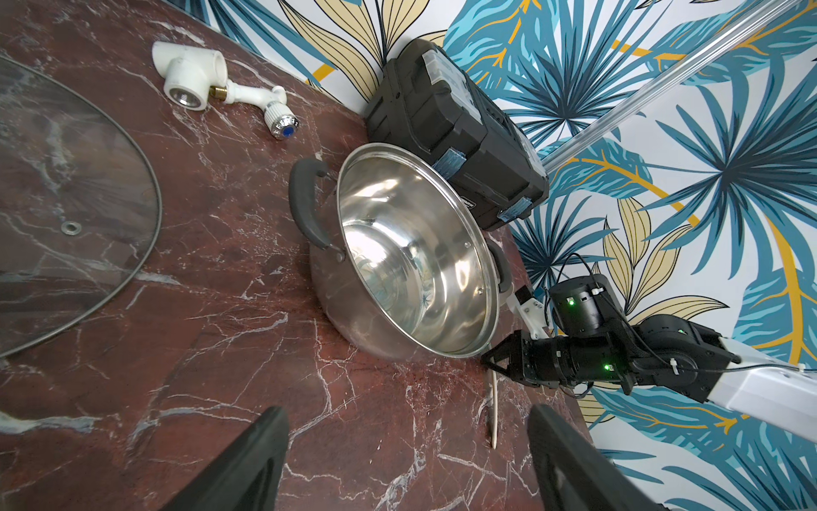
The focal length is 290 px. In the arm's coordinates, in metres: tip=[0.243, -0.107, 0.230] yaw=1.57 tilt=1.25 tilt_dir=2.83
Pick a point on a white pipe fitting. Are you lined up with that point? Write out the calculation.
White pipe fitting: pixel (191, 68)
Where the gripper would land if lowered vertically: (216, 460)
Gap right in the image: about -0.155 m
Gap up in the image: about 0.317 m
Image right, in the arm's axes = (cos(yaw), sin(yaw)) = (cos(1.57), sin(1.57)) = (0.001, 1.000)
Image up, in the arm's axes = (-sin(yaw), cos(yaw)) = (-1.000, 0.001)
Move = gap right * image right + gap up * image up = -0.155 * (0.001, 1.000) + 0.317 * (-1.000, 0.001) = (-0.317, -0.155) m
New position = tip + move = (0.243, -0.107) + (-0.317, -0.155) = (-0.074, -0.262) m
Length of the move = sqrt((-0.317)^2 + (-0.155)^2) = 0.353 m
Lined up (within 0.02 m)? 0.353 >= 0.02, so no
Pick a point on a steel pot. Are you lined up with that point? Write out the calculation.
Steel pot: pixel (409, 282)
Where the gripper would land if lowered vertically: (216, 460)
Gap right in the image: about 0.195 m
Gap up in the image: about 0.230 m
Image right, in the arm's axes = (cos(yaw), sin(yaw)) = (cos(1.57), sin(1.57)) = (0.001, 1.000)
Image up, in the arm's axes = (-sin(yaw), cos(yaw)) = (-1.000, 0.001)
Move = gap right * image right + gap up * image up = 0.195 * (0.001, 1.000) + 0.230 * (-1.000, 0.001) = (-0.230, 0.195) m
New position = tip + move = (0.243, -0.107) + (-0.230, 0.195) = (0.013, 0.088) m
Length of the move = sqrt((-0.230)^2 + 0.195^2) = 0.302 m
Lined up (within 0.02 m)? 0.302 >= 0.02, so no
